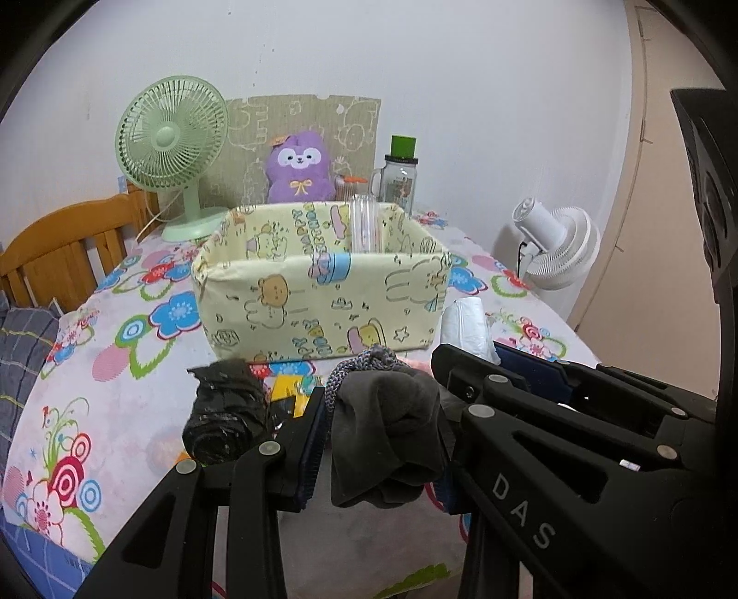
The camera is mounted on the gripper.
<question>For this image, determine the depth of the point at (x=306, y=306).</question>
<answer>7.8in</answer>
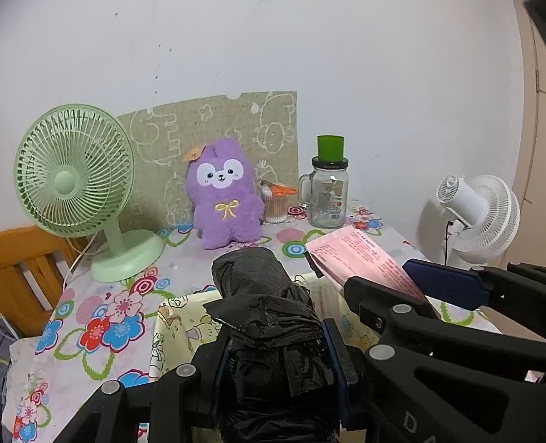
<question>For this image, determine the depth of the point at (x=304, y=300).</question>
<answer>4.1in</answer>
